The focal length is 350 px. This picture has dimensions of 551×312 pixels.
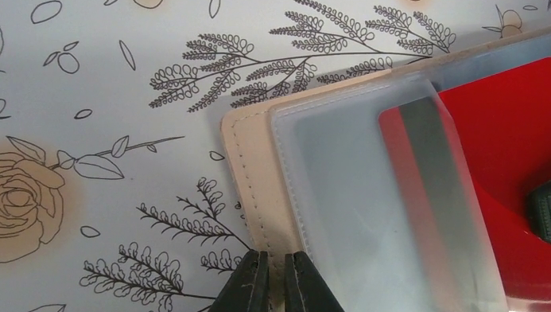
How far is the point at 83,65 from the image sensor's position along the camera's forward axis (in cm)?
8.8

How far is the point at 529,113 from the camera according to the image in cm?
10.1

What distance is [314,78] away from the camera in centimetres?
10.7

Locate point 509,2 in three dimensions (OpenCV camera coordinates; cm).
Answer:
(9.1, -6.0, 13.2)

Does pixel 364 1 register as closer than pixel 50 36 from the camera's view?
No

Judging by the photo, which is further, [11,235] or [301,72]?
[301,72]

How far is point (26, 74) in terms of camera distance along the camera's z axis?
0.08 meters

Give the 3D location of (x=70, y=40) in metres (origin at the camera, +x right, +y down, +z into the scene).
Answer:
(-0.053, -0.030, 0.087)

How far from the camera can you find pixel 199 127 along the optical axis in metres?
0.10

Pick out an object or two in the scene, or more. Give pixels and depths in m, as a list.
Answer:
- red credit card (514, 132): 0.102 m

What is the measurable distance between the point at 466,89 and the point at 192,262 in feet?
0.30

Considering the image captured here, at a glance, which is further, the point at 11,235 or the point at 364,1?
the point at 364,1

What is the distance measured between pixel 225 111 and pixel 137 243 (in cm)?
4.3

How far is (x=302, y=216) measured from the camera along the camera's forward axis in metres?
0.10

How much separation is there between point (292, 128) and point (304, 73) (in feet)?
0.06

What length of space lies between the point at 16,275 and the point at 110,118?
0.04 metres

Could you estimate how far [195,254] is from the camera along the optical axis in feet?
0.31

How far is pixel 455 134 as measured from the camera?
4.06 inches
